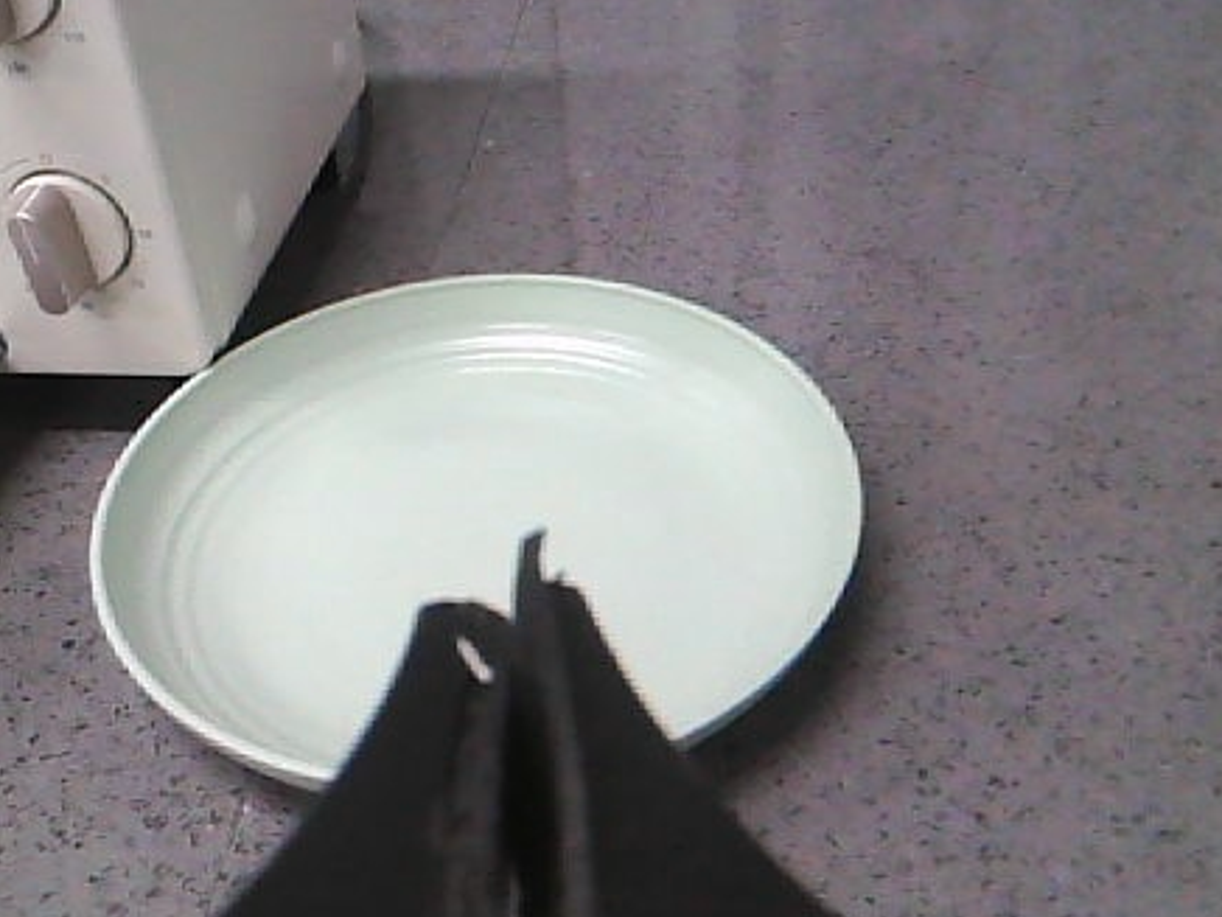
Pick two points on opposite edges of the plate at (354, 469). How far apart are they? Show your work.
Actual size ≈ 19.2 cm
Opposite edges: (93, 567), (858, 475)
Size in the image = √((858 − 93)² + (567 − 475)²) = 771 px
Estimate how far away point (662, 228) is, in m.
0.508
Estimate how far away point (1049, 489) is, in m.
0.375
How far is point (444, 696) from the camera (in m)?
0.093
